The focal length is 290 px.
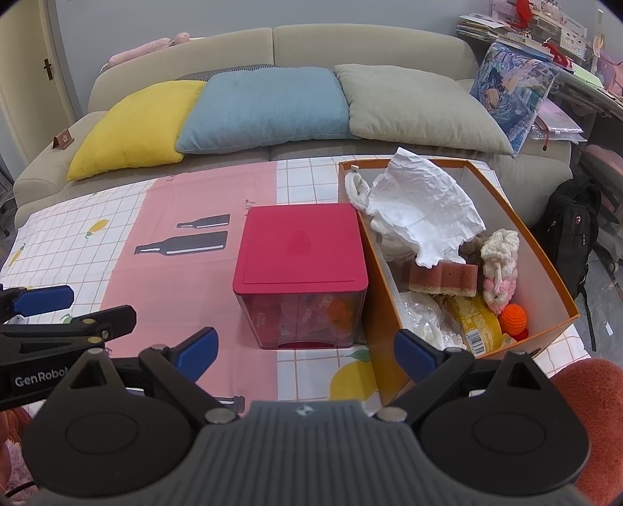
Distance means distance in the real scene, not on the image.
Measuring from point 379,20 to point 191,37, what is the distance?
92.6 centimetres

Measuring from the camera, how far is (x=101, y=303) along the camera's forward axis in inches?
15.17

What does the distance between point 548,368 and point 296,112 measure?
68.4 centimetres

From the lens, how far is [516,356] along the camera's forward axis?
0.071 m

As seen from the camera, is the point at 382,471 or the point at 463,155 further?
the point at 463,155

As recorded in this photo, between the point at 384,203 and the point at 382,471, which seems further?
the point at 384,203

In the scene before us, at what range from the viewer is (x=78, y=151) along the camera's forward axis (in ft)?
2.108

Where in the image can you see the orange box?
(560,296)

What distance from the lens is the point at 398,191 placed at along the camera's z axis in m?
0.283

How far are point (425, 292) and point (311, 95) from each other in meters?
0.579

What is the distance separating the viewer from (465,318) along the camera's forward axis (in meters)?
0.301

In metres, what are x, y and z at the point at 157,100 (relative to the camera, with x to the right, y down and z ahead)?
(-0.443, -0.482, 0.690)

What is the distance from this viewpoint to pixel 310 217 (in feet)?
0.997

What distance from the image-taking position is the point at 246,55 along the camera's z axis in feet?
3.319

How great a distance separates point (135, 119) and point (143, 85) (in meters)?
0.661

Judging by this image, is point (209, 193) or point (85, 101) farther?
point (85, 101)

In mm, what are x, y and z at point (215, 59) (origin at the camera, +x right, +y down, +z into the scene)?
(-401, -891, 1012)

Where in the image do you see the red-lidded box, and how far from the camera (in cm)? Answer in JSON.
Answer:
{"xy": [301, 249], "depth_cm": 27.6}

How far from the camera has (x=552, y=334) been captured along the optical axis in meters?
0.219
